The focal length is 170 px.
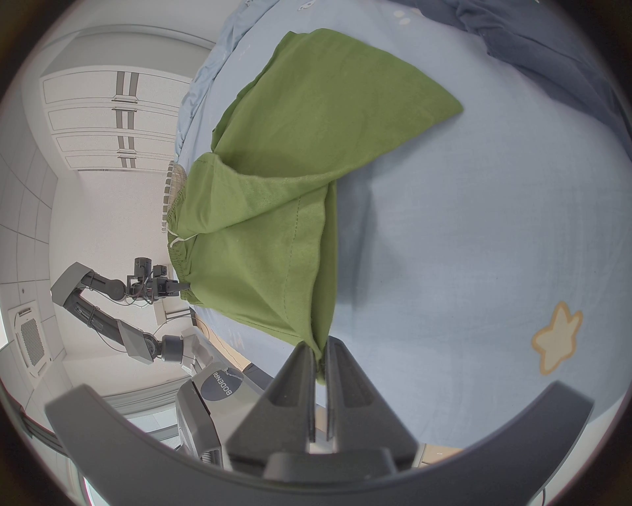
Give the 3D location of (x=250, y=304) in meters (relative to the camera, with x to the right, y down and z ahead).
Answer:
(-0.064, 0.050, 0.159)

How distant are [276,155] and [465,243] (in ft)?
0.485

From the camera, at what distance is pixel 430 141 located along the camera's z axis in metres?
0.069

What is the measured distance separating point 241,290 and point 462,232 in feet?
0.634

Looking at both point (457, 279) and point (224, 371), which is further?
point (224, 371)

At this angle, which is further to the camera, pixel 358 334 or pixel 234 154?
pixel 234 154

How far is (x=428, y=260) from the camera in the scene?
0.250 feet

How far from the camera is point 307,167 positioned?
0.369 feet

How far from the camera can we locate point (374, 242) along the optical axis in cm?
9.5

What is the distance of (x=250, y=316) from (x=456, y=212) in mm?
179

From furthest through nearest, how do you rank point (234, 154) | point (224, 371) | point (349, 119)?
point (224, 371), point (234, 154), point (349, 119)

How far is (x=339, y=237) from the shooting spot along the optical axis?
0.110m

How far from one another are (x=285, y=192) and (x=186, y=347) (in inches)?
21.48

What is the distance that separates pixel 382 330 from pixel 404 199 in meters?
0.076

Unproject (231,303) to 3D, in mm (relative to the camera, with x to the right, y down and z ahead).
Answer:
(-97, 58, 181)

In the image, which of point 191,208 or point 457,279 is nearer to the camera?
point 457,279

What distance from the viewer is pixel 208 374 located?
23.5 centimetres

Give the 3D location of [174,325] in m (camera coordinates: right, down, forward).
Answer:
(-2.677, 1.370, 2.512)

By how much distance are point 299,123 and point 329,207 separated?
0.265 feet

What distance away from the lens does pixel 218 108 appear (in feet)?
1.007

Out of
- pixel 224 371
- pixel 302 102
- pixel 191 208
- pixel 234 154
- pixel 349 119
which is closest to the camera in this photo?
pixel 349 119

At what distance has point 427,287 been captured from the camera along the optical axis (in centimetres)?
7.7

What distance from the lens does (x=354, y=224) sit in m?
0.103
